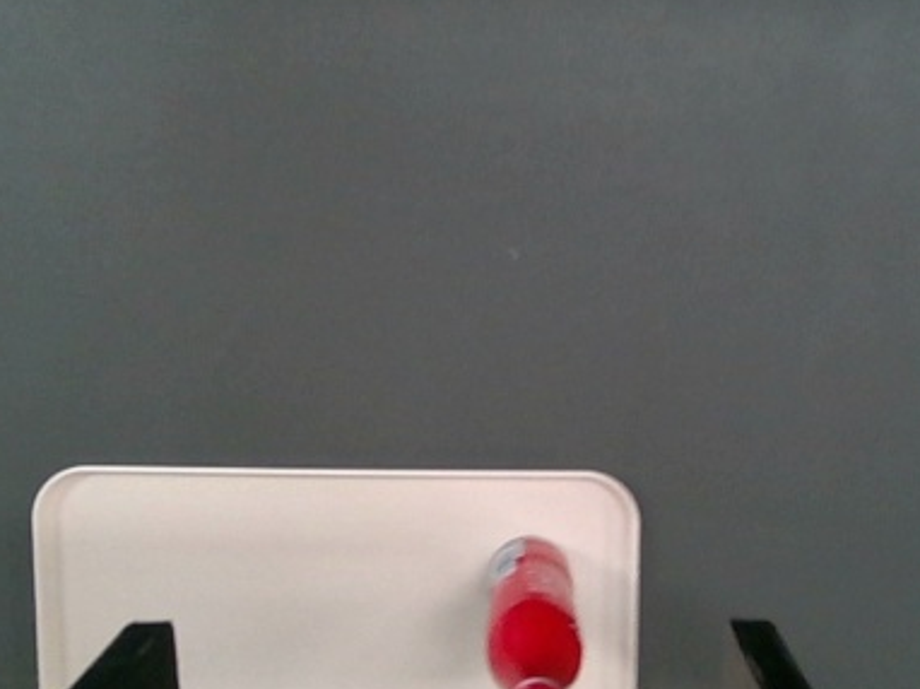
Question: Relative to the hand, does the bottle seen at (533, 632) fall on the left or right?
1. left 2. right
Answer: 2. right

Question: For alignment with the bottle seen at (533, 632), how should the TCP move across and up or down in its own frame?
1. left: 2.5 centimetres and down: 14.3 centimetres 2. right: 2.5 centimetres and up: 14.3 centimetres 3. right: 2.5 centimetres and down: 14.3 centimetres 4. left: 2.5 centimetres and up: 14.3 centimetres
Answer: 3. right: 2.5 centimetres and down: 14.3 centimetres

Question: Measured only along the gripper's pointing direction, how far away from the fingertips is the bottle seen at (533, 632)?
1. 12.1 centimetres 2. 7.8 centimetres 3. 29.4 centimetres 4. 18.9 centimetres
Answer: 3. 29.4 centimetres

